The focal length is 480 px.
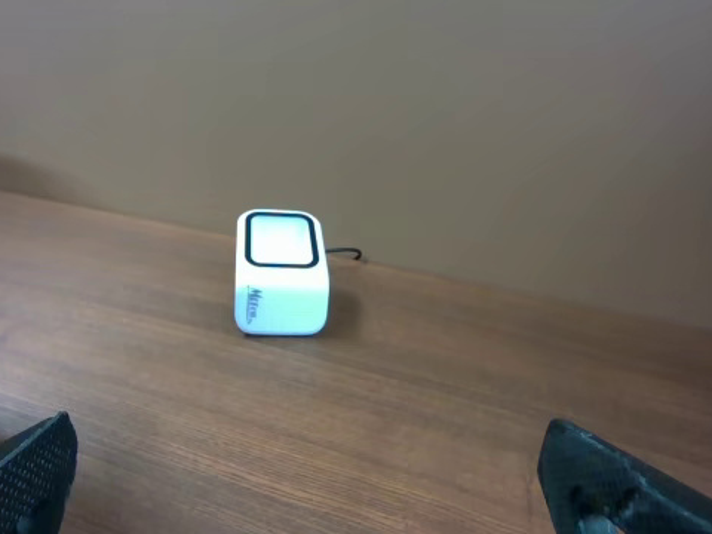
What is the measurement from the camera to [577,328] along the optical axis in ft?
1.850

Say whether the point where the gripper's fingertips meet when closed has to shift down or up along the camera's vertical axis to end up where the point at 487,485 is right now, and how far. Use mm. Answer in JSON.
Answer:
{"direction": "down", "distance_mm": 115}

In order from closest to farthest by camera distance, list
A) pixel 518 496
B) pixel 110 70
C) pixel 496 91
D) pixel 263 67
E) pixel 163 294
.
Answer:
pixel 518 496 → pixel 163 294 → pixel 496 91 → pixel 263 67 → pixel 110 70

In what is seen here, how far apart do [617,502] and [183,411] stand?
33.6 centimetres

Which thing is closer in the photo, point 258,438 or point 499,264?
point 258,438

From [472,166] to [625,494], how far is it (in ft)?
1.749

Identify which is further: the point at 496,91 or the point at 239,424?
the point at 496,91

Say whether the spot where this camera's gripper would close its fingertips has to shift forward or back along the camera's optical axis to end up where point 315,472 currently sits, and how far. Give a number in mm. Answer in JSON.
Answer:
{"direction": "forward", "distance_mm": 230}

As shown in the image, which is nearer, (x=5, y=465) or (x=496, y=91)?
(x=5, y=465)

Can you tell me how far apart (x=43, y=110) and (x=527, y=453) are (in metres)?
0.746

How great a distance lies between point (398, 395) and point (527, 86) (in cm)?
35.5

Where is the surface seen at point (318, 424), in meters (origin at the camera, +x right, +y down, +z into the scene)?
(-0.030, 0.120, 0.365)

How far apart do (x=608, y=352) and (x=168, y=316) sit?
0.456 metres

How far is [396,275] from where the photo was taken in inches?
24.66

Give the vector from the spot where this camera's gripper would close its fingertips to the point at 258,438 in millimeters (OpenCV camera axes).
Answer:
(-61, 90, 249)

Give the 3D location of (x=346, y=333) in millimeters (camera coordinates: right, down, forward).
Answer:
(-11, 66, 487)

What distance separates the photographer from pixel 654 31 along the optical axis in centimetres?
49.1

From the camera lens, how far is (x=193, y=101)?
608 mm

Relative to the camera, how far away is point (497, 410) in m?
0.413

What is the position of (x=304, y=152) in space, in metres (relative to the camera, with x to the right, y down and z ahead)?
(-0.066, -0.146, 0.608)

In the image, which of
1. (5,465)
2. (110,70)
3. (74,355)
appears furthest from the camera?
(110,70)

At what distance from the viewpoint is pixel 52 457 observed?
0.081m

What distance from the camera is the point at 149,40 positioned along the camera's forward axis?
58.6 centimetres

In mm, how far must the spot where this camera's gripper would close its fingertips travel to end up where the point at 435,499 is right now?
263

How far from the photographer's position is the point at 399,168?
59.4 cm

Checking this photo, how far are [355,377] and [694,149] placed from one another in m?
0.423

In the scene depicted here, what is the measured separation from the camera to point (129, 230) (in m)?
0.647
